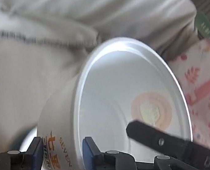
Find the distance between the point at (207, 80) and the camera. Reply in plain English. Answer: About 67.8 centimeters.
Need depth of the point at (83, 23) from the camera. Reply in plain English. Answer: Maybe 59.7 centimeters.
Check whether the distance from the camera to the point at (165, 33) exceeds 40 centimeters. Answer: Yes
